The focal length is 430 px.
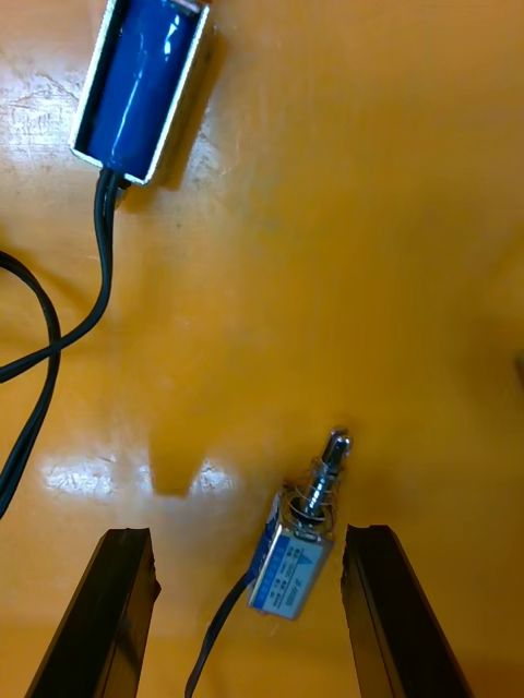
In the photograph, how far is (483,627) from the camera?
125 millimetres

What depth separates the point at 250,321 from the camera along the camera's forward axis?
0.319ft

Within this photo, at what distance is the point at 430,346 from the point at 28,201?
0.094 meters

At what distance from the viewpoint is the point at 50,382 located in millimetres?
82

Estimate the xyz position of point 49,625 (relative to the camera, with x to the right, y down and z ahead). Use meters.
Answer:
(-0.063, 0.090, 0.133)

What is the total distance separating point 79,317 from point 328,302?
0.057 m

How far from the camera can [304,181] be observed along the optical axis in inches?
3.42

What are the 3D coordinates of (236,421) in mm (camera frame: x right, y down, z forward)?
(-4, 21, 106)

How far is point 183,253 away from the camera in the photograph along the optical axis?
9.3cm

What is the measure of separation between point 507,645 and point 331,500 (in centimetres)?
8.0

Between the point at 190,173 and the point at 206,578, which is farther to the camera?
the point at 206,578

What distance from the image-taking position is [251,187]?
0.088 meters

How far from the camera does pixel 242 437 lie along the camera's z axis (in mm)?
107

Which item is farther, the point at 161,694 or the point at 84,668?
the point at 161,694

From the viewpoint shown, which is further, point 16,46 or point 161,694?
point 161,694

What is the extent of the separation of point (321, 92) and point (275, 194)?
0.021 metres

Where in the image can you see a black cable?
[49, 327]

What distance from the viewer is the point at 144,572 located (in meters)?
0.093
